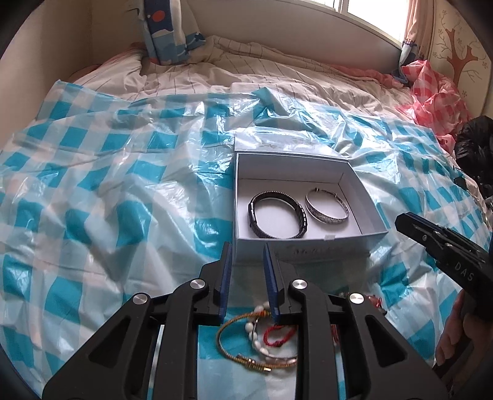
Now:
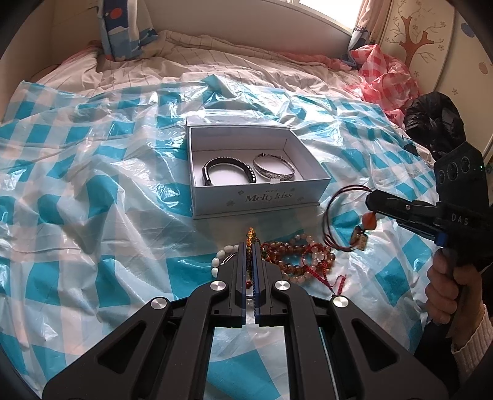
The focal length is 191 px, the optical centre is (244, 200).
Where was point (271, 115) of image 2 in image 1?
[326, 138]
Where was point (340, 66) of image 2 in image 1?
[392, 82]
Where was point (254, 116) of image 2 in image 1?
[308, 139]
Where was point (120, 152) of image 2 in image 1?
[159, 171]
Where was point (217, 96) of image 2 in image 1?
[269, 112]
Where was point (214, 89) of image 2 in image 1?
[266, 104]
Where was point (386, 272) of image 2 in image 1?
[418, 336]
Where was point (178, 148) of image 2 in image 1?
[223, 173]
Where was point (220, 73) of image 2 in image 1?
[272, 85]
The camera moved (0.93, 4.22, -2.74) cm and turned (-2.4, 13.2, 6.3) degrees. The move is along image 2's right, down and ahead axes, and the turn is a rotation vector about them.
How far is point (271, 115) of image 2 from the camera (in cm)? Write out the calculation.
Same point in image 1: (326, 138)
Lens distortion: too large to triangulate
Depth: about 44.3 cm
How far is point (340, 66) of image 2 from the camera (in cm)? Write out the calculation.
Same point in image 1: (392, 82)
Lens distortion: too large to triangulate
Depth: about 89.8 cm
